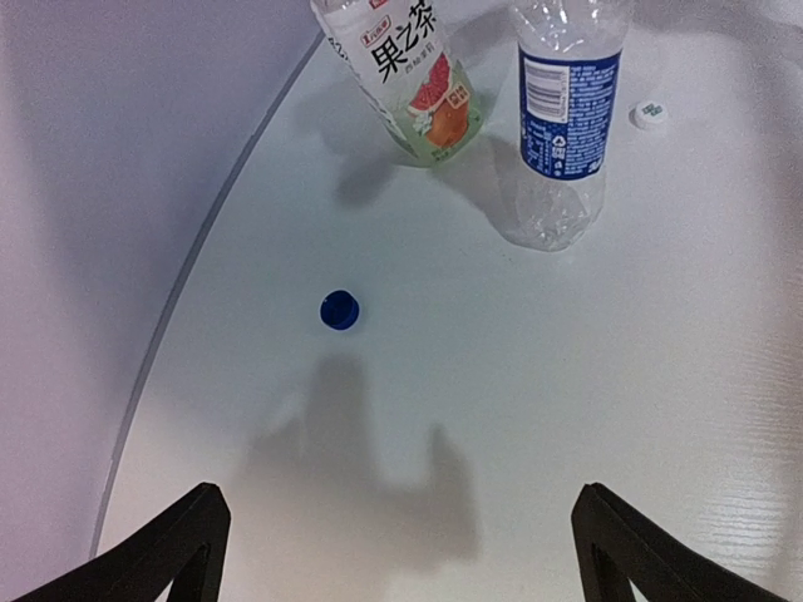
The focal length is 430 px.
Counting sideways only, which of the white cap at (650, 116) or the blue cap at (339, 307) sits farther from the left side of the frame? the white cap
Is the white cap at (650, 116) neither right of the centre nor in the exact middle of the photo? no
